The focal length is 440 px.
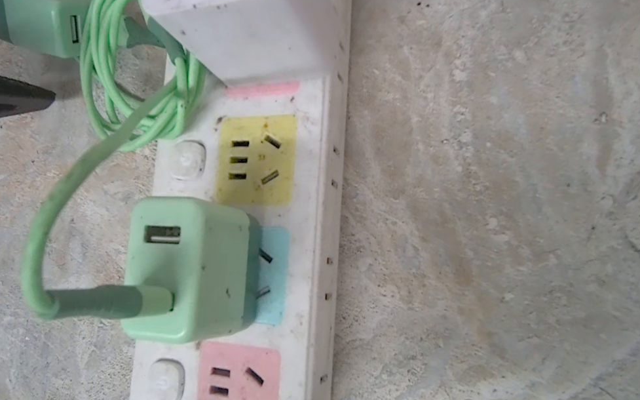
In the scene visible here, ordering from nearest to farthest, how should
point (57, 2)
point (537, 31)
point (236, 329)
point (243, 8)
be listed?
point (243, 8) < point (236, 329) < point (537, 31) < point (57, 2)

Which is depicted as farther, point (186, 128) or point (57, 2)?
point (57, 2)

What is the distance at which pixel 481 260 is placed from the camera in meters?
0.176

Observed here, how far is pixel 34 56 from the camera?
0.894ft

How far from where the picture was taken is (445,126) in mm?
188

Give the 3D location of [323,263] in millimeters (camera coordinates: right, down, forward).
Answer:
(1, 23, 172)

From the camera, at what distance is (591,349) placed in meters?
0.161

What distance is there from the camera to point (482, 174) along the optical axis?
181mm

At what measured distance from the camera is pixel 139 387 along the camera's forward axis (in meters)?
0.185

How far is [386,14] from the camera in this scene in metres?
0.204

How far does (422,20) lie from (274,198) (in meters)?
0.101

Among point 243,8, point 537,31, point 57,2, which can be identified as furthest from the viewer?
point 57,2

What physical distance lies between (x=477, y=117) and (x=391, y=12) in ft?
0.201

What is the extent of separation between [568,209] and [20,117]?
0.300 metres

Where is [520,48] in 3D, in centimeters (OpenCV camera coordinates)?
(8.3, -5.8, 18.4)

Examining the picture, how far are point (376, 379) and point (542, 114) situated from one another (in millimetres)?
120

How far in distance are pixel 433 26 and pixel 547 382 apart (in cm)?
14.2

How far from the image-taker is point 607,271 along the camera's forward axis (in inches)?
6.41

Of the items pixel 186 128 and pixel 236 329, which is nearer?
pixel 236 329

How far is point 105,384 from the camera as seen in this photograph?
0.222 meters

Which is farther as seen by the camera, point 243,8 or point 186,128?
point 186,128

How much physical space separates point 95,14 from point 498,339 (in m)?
0.207

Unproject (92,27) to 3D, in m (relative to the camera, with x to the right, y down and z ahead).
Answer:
(-0.099, -0.069, 0.190)
